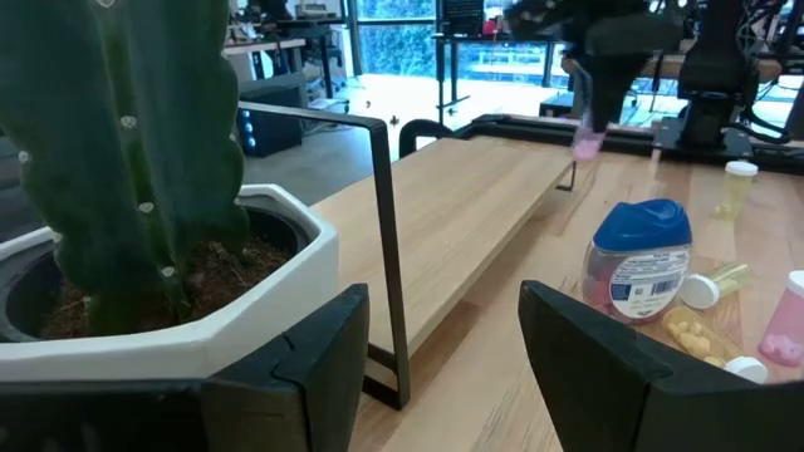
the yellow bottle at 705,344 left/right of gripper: Right.
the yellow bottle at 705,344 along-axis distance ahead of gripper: 140 millimetres.
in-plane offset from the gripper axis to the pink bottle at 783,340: Right 246 millimetres, down 109 millimetres.
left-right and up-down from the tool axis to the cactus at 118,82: Left 90 millimetres, up 56 millimetres.
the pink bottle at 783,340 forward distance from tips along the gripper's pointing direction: 137 millimetres.
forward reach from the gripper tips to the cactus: 22 millimetres.
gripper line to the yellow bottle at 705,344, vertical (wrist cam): Down 115 millimetres.
